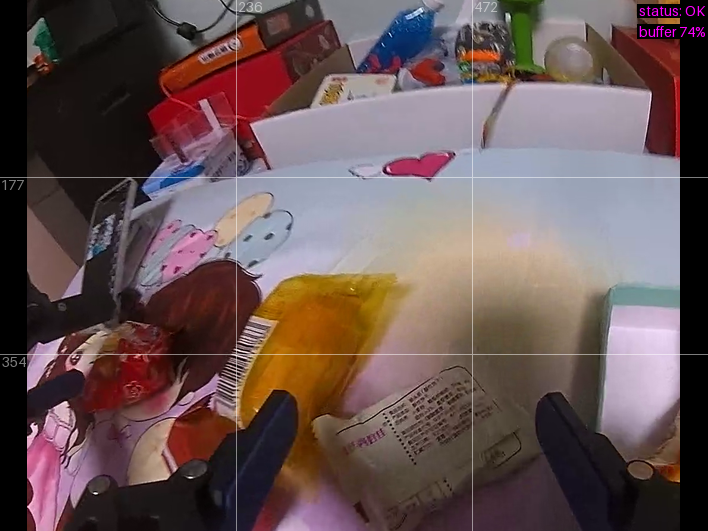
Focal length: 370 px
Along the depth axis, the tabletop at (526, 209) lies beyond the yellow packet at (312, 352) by 0.062 metres.
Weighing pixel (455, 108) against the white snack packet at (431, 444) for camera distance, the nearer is the white snack packet at (431, 444).
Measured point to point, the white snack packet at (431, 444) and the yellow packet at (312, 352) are 0.062 metres apart.
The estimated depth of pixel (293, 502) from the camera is 0.142 metres.
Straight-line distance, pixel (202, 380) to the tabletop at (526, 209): 0.233 metres.
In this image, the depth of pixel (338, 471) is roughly 0.133 metres.
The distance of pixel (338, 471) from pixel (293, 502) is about 0.034 metres.
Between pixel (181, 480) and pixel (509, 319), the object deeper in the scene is pixel (509, 319).
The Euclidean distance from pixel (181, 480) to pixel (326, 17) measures 0.683 metres.
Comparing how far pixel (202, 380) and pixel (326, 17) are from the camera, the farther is pixel (326, 17).
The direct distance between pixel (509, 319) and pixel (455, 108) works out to 0.209 metres.
